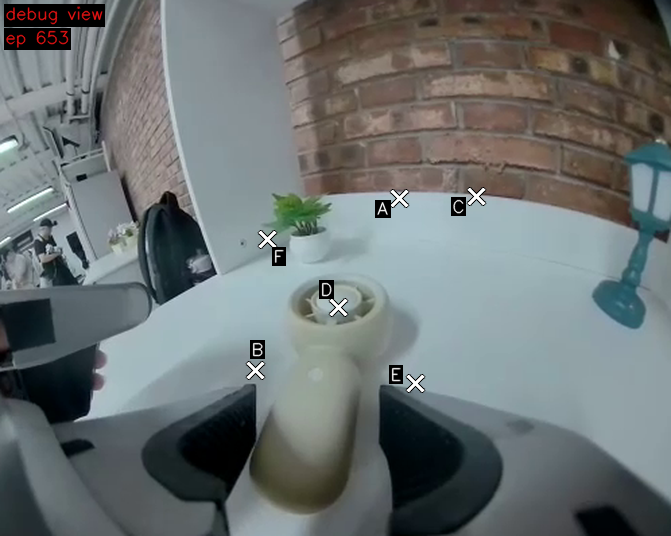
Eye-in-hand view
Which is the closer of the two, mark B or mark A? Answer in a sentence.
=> Weighing mark B against mark A for camera distance, the nearer is mark B.
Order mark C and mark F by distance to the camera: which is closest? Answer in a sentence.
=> Comparing mark C and mark F, the smaller distance from the camera belongs to mark C.
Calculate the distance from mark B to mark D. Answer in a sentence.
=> As the crow flies, mark B to mark D is 8.3 cm.
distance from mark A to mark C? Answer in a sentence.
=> The vector from mark A to mark C has a length of 12.6 cm.
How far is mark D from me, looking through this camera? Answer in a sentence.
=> Relative to the camera, mark D sits at a depth of 12.6 cm.
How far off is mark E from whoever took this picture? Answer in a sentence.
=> In this image, the depth of mark E is roughly 11.9 cm.
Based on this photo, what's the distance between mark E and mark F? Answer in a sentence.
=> Taking depth into account, mark E and mark F are 35.0 cm apart.
